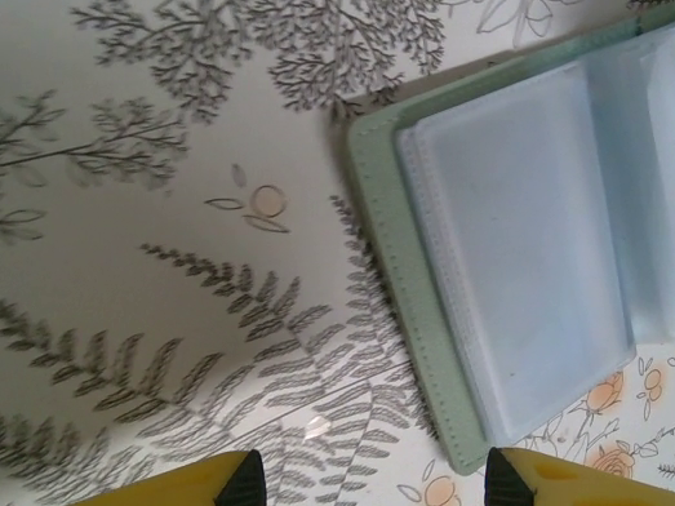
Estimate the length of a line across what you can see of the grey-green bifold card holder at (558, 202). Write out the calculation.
Real span ~ 9.7 cm
Edge pixels: (534, 51), (641, 342)
Apparent span = sqrt((641 - 534)**2 + (342 - 51)**2) = 310 px
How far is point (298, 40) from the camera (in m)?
0.111
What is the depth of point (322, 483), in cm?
13.3
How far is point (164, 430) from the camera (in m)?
0.113
